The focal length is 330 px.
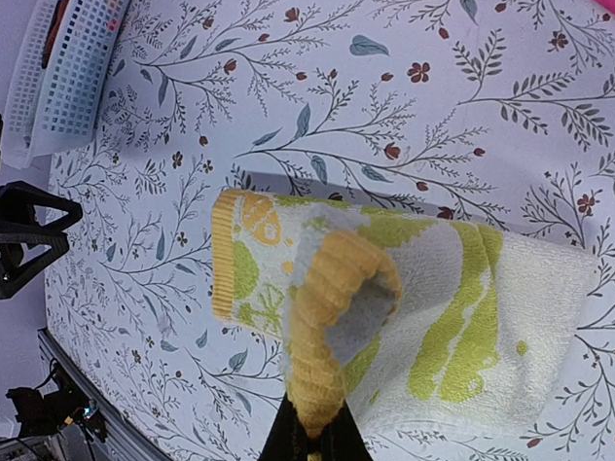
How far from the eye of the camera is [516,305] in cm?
16.3

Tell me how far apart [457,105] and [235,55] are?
200 mm

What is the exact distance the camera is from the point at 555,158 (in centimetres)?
16.5

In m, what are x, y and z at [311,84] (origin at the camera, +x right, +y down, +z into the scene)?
(0.003, -0.113, 0.240)

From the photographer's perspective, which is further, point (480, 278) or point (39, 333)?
point (39, 333)

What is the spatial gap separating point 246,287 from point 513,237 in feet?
0.647

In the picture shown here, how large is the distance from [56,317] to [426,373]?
2.090ft

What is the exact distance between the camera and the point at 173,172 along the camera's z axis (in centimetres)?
31.1

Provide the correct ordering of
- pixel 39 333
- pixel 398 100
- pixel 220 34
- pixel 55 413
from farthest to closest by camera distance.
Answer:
pixel 39 333, pixel 55 413, pixel 220 34, pixel 398 100

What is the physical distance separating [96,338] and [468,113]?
1.747 feet

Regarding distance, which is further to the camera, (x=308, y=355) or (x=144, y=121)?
(x=144, y=121)

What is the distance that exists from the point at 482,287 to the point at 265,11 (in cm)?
28.5

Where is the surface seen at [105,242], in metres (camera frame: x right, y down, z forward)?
(-0.264, 0.016, 0.380)

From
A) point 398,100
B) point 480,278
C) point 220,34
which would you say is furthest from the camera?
point 220,34

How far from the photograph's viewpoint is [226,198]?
0.810ft

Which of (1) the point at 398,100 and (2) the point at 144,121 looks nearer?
(1) the point at 398,100

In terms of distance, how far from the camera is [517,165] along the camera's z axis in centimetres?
17.7

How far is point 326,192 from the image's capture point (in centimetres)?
23.8

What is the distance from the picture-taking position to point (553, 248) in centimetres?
15.6

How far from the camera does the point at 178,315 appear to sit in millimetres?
315

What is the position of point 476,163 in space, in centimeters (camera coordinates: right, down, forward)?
(10.7, -4.2, 18.9)

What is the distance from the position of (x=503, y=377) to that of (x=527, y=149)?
0.143 m

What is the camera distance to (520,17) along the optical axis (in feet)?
0.541
